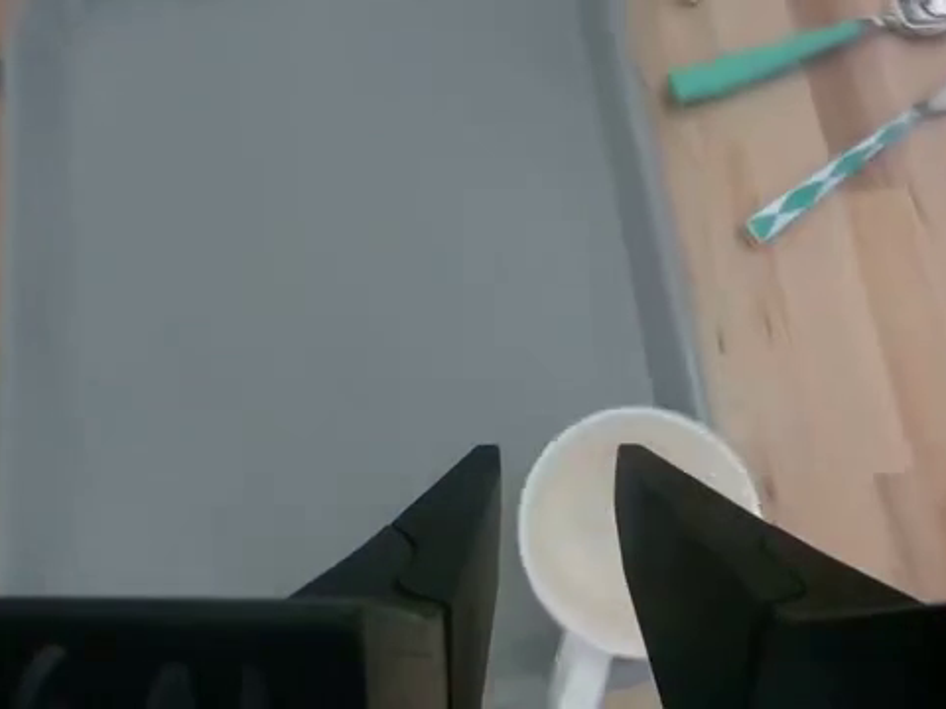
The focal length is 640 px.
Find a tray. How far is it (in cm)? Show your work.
Location: (339, 286)
Opposite edges: (2, 298), (680, 298)
Span in the image = 680 - 2 = 678 px
True span ~ 36.9 cm
Distance = focal length * true span / span in the image = 640 * 36.9 / 678 = 34.8 cm
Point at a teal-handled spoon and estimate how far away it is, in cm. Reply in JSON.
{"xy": [698, 85], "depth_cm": 36.0}
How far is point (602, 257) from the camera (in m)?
0.350
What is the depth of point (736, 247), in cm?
34.9
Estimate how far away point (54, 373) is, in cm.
34.4
